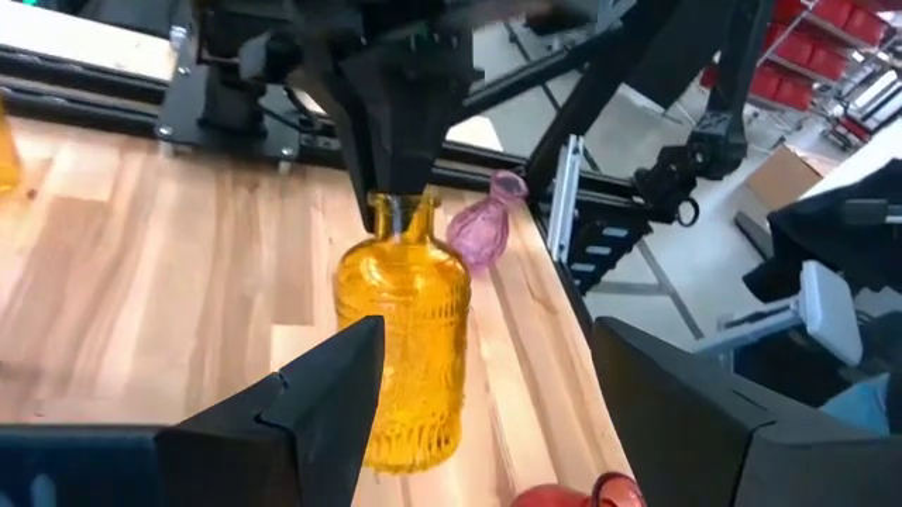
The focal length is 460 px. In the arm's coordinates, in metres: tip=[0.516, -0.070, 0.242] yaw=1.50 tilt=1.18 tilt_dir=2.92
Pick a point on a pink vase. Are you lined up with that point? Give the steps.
Pink vase: pixel (477, 227)
Going straight down, the gripper lands: below the picture
Gap right in the picture ≈ 0.082 m
Gap up in the picture ≈ 0.284 m
Picture right, in the arm's axes = (cos(yaw), sin(yaw)) = (cos(1.50), sin(1.50)) = (0.071, 0.997)
Picture up, in the arm's axes = (-sin(yaw), cos(yaw)) = (-0.997, 0.071)
Move = gap right × picture right + gap up × picture up = 0.082 × (0.071, 0.997) + 0.284 × (-0.997, 0.071) = (-0.277, 0.102) m
Goal = tip + move = (0.516, -0.070) + (-0.277, 0.102) = (0.239, 0.032) m
Length of the move = √((-0.277)² + 0.102²) = 0.295 m
Lined up (within 0.02 m)? 0.295 ≥ 0.02, so no
